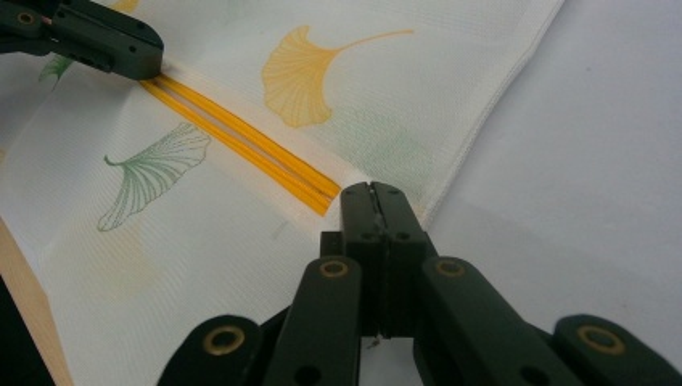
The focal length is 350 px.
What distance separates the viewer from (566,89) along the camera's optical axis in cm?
10.8

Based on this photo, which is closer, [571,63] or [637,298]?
[637,298]

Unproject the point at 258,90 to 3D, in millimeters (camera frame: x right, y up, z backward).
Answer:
(-34, 43, -144)

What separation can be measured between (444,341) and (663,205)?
7.7 cm

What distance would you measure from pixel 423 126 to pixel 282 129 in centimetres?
5.3

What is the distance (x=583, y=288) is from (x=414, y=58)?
9.0 centimetres

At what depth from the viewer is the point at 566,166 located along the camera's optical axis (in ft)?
0.329

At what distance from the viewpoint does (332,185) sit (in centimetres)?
11.9

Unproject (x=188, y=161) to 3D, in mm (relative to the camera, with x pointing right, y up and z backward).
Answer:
(-62, 13, -143)

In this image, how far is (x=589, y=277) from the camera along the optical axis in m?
0.090

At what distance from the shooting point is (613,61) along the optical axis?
0.106 meters

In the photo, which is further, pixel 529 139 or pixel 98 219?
pixel 98 219

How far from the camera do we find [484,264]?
0.098 metres

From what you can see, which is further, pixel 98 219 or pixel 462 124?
pixel 98 219

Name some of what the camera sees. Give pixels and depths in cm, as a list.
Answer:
- cloth [385, 105]: 12.4 cm

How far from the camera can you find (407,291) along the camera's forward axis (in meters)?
0.074

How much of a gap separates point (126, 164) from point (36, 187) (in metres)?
0.062

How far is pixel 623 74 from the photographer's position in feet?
0.341
